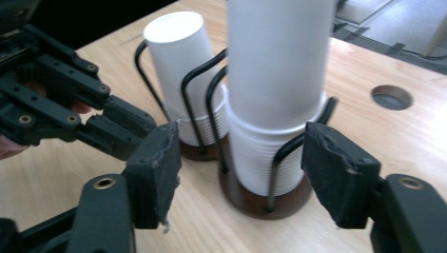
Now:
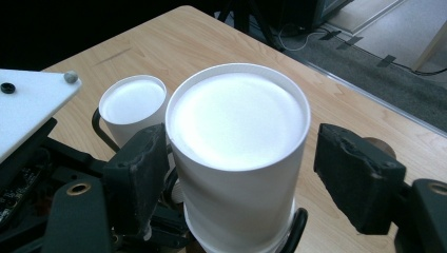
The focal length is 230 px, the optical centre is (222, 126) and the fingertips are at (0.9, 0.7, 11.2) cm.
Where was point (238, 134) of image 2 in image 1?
out of view
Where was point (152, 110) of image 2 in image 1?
[193, 31]
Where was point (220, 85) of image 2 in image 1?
out of view
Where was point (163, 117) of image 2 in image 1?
[203, 39]
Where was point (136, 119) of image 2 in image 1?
[180, 38]
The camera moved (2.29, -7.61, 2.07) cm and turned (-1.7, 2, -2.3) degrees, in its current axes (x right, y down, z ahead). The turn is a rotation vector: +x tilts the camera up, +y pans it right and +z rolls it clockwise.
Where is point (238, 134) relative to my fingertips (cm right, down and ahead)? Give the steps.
In image 1: out of view, so can't triangulate
Depth ≈ 8.5 cm
Right of the camera = (x − centre x) × depth / focal length = (238 − 222) × 8.5 / 230 = 0.6 cm
Down from the camera = (y − centre y) × depth / focal length = (134 − 126) × 8.5 / 230 = 0.3 cm
Offset = (right, down, depth) − fingertips = (0.6, 0.3, 8.5) − (0.9, 0.7, 11.2) = (-0.3, -0.4, -2.7) cm
Between the fingers? maybe
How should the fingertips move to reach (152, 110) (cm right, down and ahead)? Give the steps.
In image 1: (193, 31)
Lens distortion: small
Without the rotation = (193, 31) rotated by (1.7, -2, 2.3) degrees = (188, 21)
Disparity in y = 21 − 110 = -89 px
Pixels from centre = 21 − 126 = -105 px
Depth = (focal length × move down − pixels from centre × move ahead) / disparity = (230 × (-7.61) − (-105) × 2.07) / (-89) = (-1750.3 − (-217.35)) / (-89) = -1532.95 / (-89) = 17.2 cm
Right of the camera = (x − centre x) × depth / focal length = (152 − 222) × 17.2 / 230 = -5.2 cm
Down from the camera = (y − centre y) × depth / focal length = (110 − 126) × 17.2 / 230 = -1.2 cm
Offset = (right, down, depth) − fingertips = (-5.2, -1.2, 17.2) − (0.9, 0.7, 11.2) = (-6.1, -1.9, 6.0) cm
Between the fingers? no
